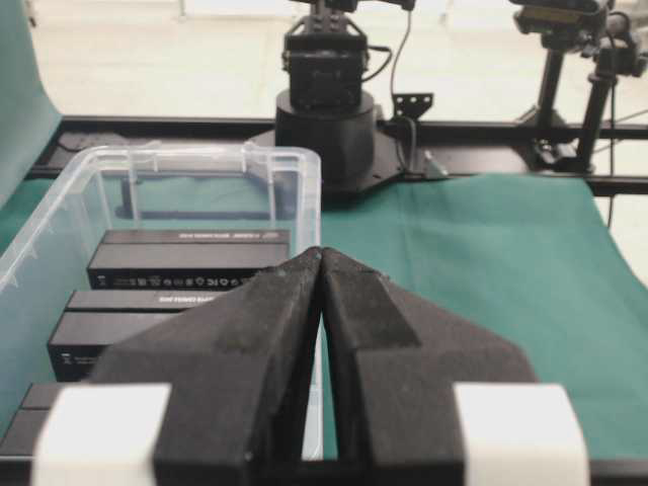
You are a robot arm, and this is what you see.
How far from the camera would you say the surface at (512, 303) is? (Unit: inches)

23.5 in

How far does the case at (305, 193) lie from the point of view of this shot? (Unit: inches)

18.6 in

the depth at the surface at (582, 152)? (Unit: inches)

31.8 in

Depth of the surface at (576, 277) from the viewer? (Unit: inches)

25.0 in

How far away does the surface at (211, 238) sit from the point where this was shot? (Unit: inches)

19.3 in

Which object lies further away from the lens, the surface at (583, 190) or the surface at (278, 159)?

The surface at (583, 190)

